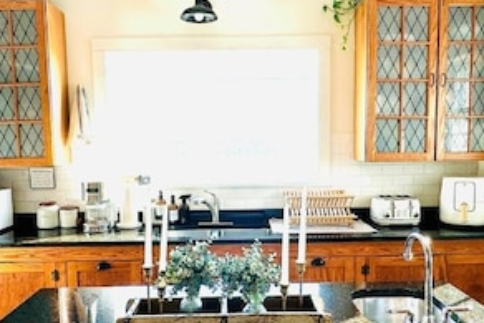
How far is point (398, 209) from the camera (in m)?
3.213
